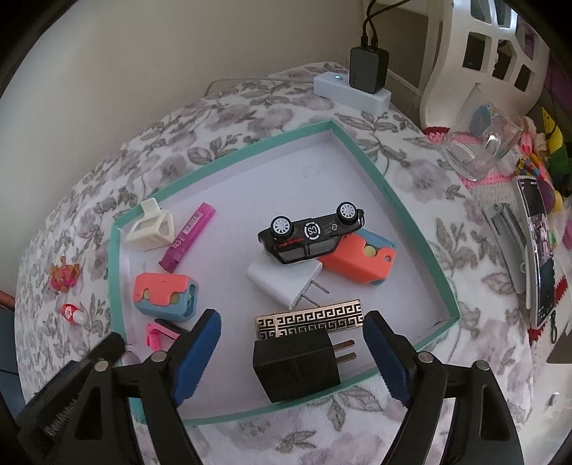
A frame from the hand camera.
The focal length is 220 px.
how far is it the point at (187, 245) to the point at (343, 101)
Report lengths in cm.
Answer:
Going straight from the point at (187, 245) to the point at (343, 101) covers 28.5 centimetres.
How far into the scene is the point at (343, 101), counting from the camera? Report lengths in cm.
Answer:
The camera sees the point at (343, 101) at a depth of 26.2 centimetres.
Looking at this photo, what's the depth of the point at (394, 177)? Report lengths in cm.
Answer:
From the look of it, the point at (394, 177) is 20.6 centimetres from the camera.
From the camera, how far is the point at (187, 245)? Report lengths in cm.
Answer:
From the lens, the point at (187, 245) is about 20.0 centimetres away.
Which one's nearer, the point at (156, 392) or the point at (213, 226)?
Answer:
Of the two, the point at (156, 392) and the point at (213, 226), the one nearest the camera is the point at (156, 392).
